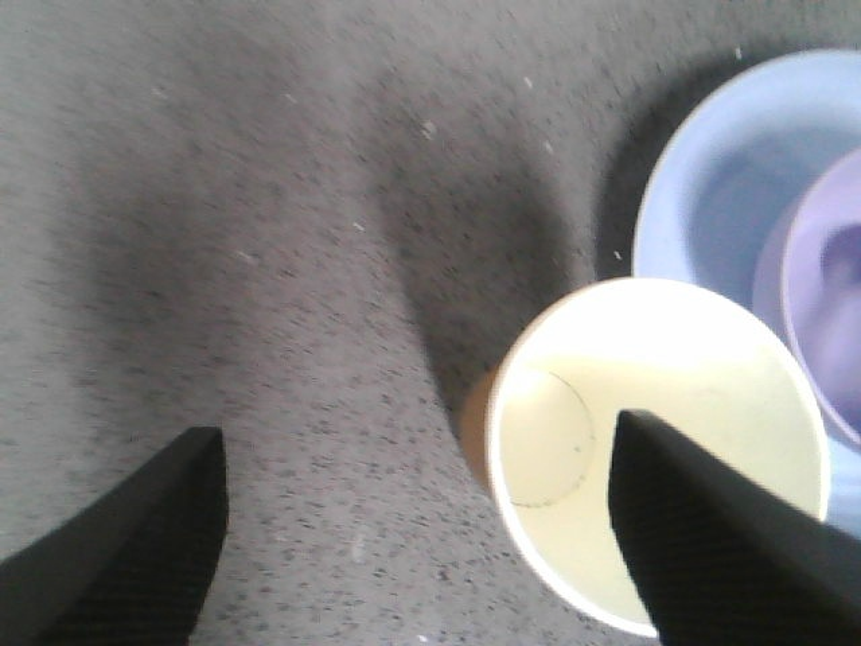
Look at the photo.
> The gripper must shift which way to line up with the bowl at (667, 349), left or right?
right
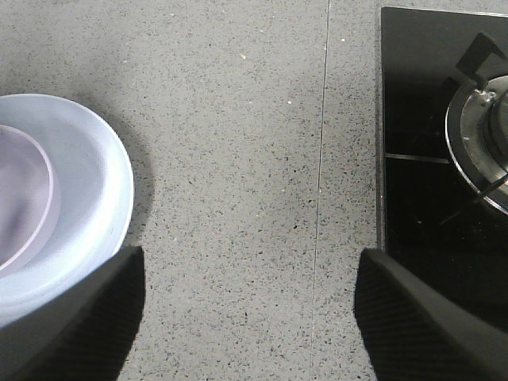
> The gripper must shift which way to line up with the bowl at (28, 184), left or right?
left
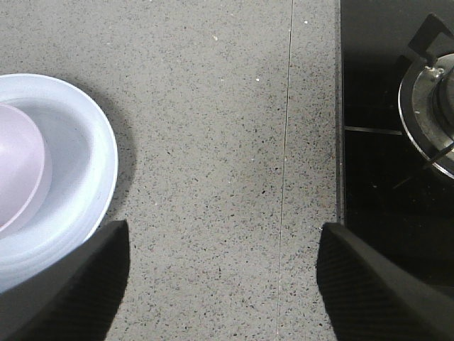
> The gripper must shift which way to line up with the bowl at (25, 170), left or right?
left
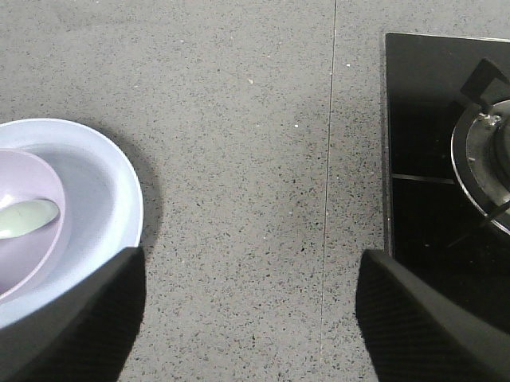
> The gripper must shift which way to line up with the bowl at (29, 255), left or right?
left
